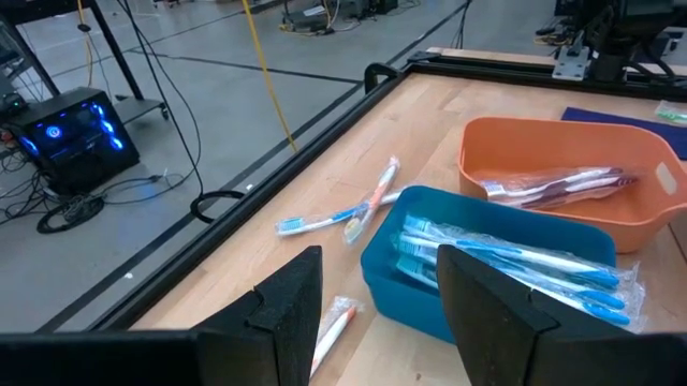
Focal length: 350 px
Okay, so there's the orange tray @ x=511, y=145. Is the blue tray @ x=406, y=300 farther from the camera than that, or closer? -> closer
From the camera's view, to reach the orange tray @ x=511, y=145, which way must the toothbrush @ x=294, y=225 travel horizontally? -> right
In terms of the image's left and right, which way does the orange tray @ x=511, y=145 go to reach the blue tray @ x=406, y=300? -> left
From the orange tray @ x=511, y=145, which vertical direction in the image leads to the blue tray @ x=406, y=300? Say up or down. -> down
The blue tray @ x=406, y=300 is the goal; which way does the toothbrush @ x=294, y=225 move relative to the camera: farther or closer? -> closer
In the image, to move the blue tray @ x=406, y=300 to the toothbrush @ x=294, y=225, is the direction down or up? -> up
